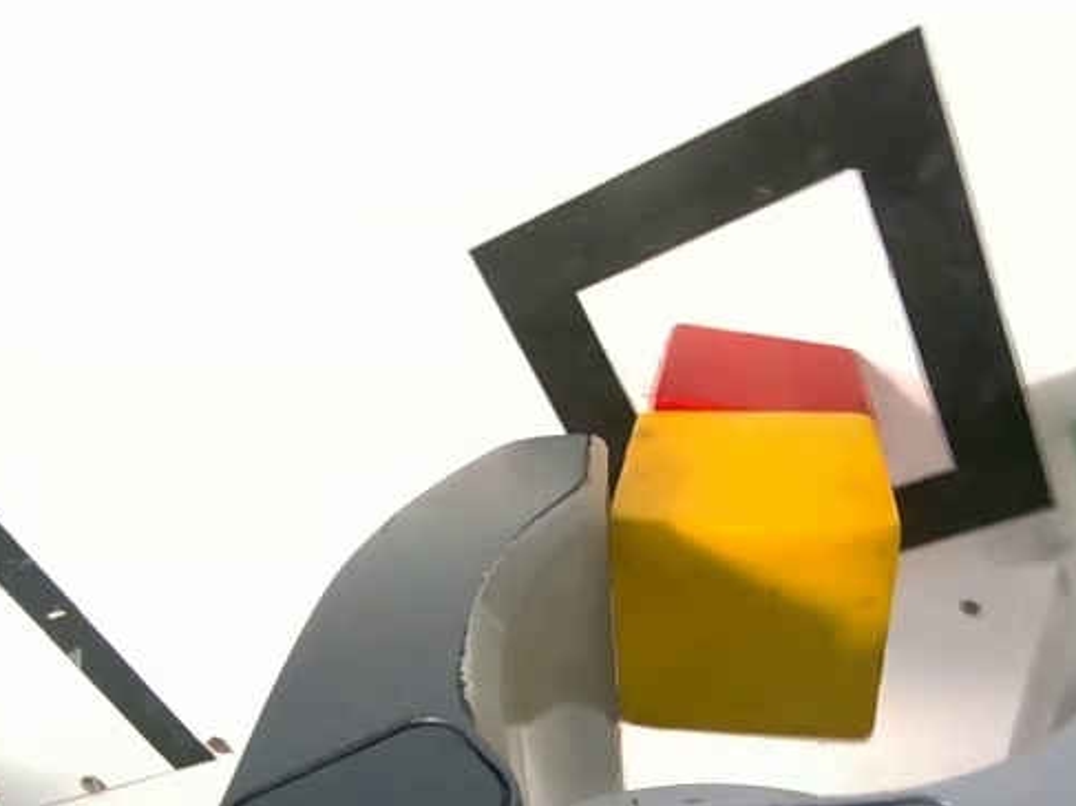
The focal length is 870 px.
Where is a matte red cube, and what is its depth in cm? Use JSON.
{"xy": [710, 369], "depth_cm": 16.7}
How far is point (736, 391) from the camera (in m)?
0.158
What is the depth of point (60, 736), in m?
0.298
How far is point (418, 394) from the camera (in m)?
0.206
